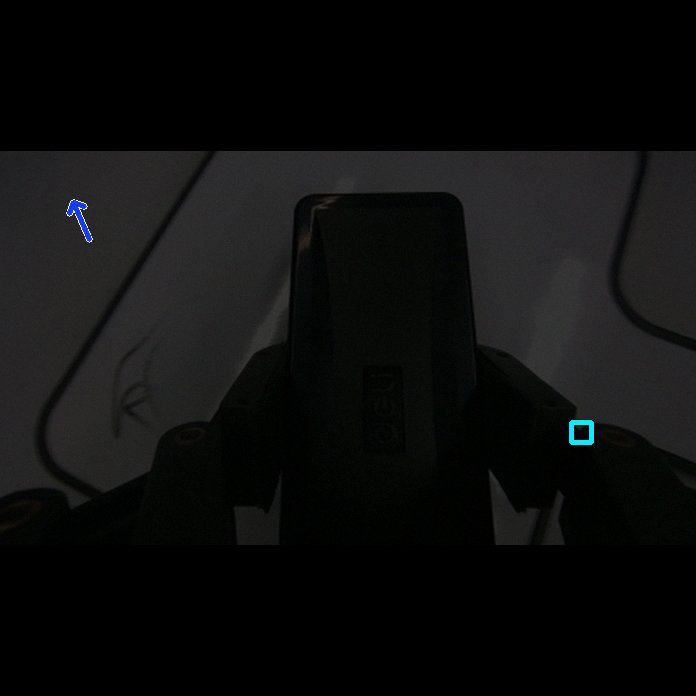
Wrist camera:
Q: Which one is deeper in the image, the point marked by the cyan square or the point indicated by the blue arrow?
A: The point indicated by the blue arrow
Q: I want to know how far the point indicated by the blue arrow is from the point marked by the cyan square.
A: Roughly 7.6 inches
